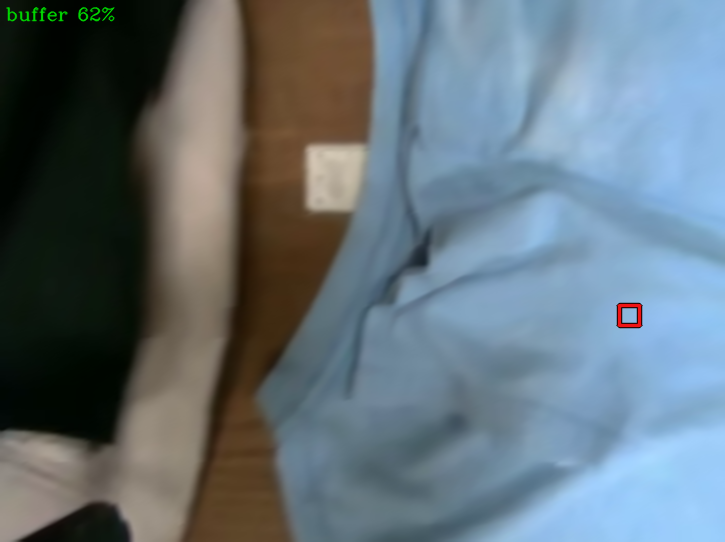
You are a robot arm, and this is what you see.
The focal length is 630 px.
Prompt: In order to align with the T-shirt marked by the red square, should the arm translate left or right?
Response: Looks like right.

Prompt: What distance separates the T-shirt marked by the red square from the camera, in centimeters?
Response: It's roughly 25.7 cm from the lens.

